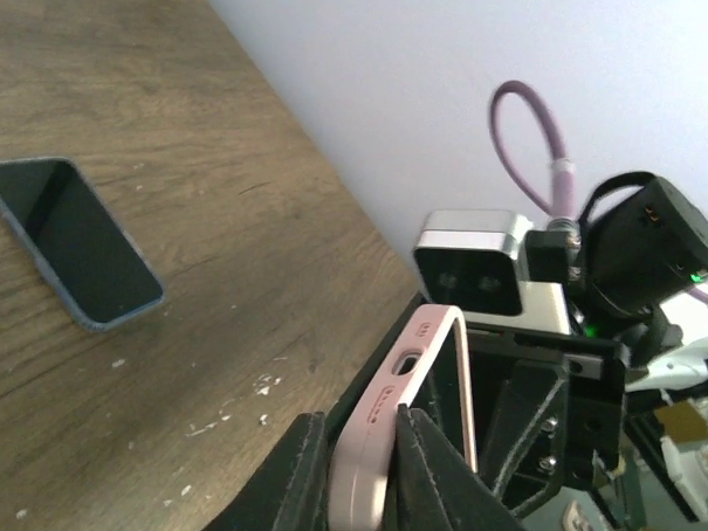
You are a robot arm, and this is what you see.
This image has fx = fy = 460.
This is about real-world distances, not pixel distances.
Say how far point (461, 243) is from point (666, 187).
around 13 cm

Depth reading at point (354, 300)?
around 59 cm

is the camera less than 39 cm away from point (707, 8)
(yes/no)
no

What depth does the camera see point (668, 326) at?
around 31 cm

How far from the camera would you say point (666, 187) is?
around 23 cm

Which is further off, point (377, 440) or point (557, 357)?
point (557, 357)

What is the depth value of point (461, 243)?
around 18 cm

